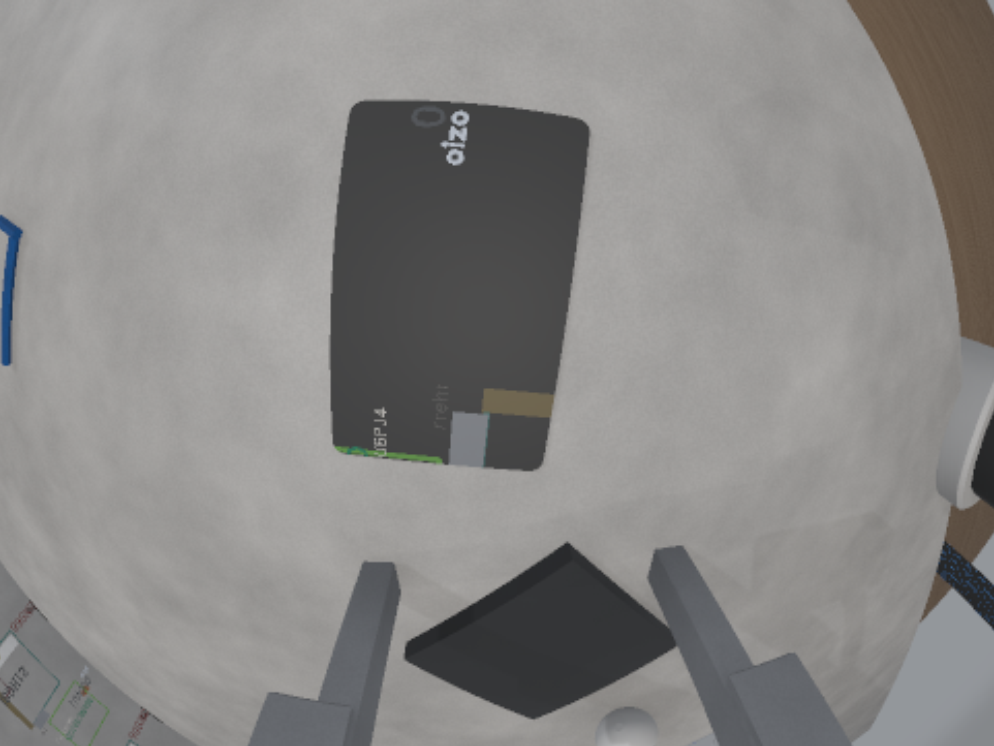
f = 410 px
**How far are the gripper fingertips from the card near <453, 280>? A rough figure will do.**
0.09 m

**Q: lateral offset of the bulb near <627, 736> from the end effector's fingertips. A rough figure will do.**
right: 0.05 m

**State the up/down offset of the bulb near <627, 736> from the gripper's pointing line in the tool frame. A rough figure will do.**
down: 0.10 m

